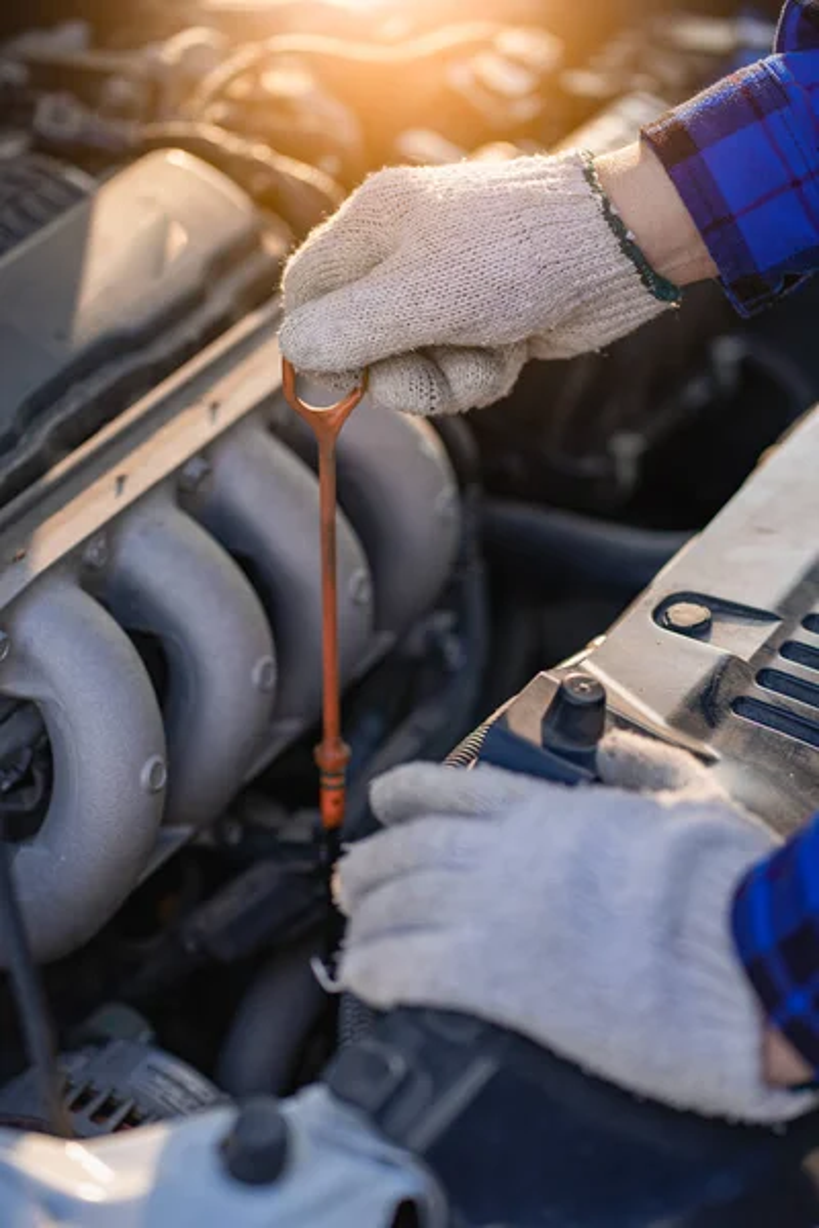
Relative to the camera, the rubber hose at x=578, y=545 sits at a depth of 112.8 centimetres.
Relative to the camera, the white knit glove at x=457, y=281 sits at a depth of 79.1 centimetres.
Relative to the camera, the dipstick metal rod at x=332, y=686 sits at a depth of 83.7 centimetres.
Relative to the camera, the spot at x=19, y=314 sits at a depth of 90.2 centimetres.
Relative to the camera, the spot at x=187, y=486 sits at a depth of 88.6 centimetres.
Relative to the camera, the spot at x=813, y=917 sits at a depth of 64.5 centimetres.
